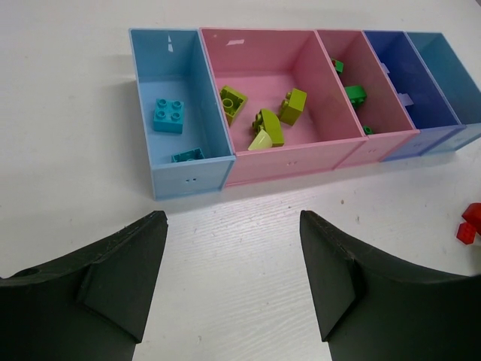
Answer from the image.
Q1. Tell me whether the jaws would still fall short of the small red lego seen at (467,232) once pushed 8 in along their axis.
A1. No.

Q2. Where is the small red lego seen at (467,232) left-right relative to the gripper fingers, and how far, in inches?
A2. right by 11.7

